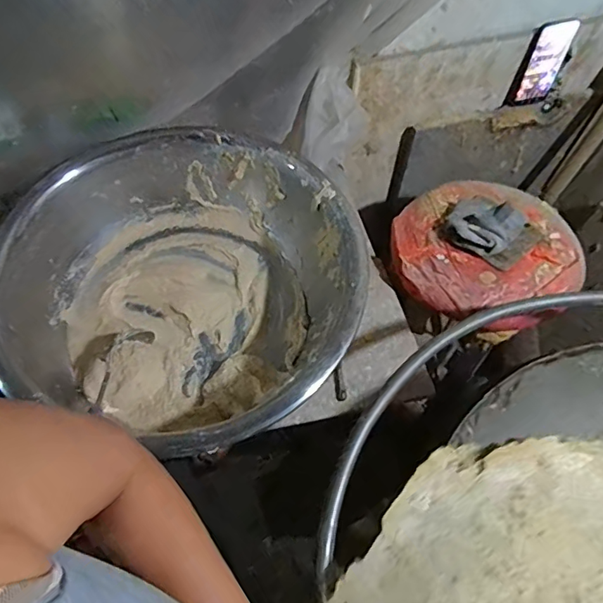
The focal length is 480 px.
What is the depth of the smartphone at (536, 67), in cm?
94.5
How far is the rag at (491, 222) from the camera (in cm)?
85.2
